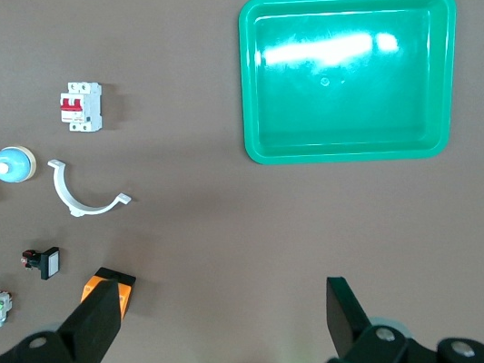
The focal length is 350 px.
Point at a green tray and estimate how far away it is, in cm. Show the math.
Pixel: (344, 73)
Opposite edges: (241, 81), (452, 71)
Size in pixels = √((452 − 241)² + (81 − 71)²) = 211 px
Real size ≈ 33.3 cm
Distance from the camera = focal length × real size ÷ size in pixels = 350 × 33.3 ÷ 211 = 55.2 cm
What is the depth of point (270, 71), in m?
0.581
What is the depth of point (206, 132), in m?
0.604
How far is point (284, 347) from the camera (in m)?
0.679
